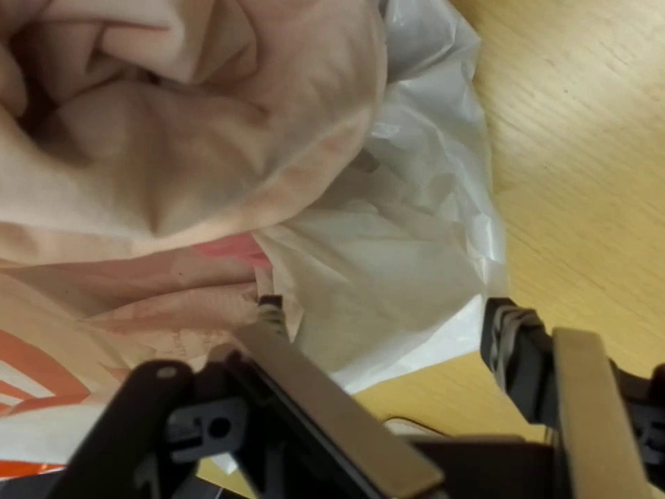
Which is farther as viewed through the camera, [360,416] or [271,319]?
[271,319]

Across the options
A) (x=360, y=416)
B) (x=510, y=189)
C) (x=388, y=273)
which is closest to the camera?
(x=360, y=416)

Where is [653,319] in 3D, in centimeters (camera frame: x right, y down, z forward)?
(17.0, 3.8, 28.6)

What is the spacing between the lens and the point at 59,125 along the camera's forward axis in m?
0.132

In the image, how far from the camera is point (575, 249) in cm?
26.3

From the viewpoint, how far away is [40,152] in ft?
0.379

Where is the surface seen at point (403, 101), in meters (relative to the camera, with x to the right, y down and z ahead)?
(0.026, -0.055, 0.193)

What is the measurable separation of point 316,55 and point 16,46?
0.265 feet

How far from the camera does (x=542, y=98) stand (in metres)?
0.213

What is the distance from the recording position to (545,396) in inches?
5.35

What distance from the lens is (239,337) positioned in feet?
0.398

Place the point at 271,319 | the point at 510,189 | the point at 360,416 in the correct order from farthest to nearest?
1. the point at 510,189
2. the point at 271,319
3. the point at 360,416

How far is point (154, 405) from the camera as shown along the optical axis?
0.310ft

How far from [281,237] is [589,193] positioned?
0.145 meters

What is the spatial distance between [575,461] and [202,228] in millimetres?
116

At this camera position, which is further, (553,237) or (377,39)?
(553,237)

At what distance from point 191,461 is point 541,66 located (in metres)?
0.188

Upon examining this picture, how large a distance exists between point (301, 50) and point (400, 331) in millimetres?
105

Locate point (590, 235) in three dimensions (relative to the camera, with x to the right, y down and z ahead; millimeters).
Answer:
(123, -6, 255)

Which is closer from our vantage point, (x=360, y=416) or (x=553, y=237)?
(x=360, y=416)

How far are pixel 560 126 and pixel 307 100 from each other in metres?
0.124

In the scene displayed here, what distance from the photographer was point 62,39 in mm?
128

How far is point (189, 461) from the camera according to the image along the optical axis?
0.356ft
